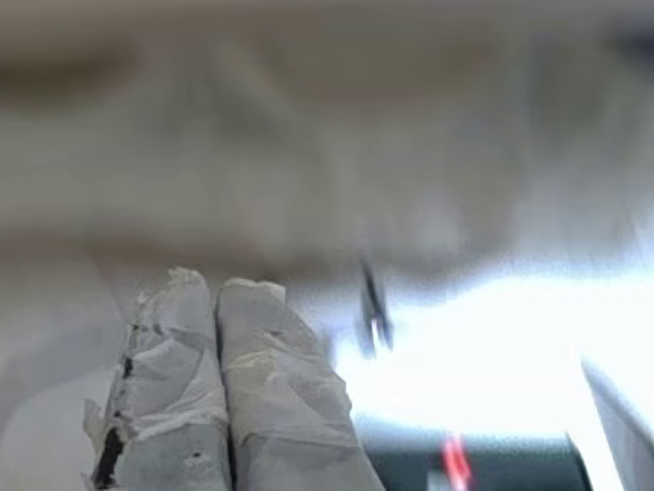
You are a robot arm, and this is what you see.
nearest to cam (point (58, 311)|point (395, 122)): point (395, 122)
point (558, 192)/point (180, 99) closer to camera: point (180, 99)
depth reading for point (639, 160) (centimeters): 91.1
point (551, 290) or point (459, 58) farther away: point (551, 290)
3D dist point (459, 58) to point (180, 99) (centimeters): 21.8
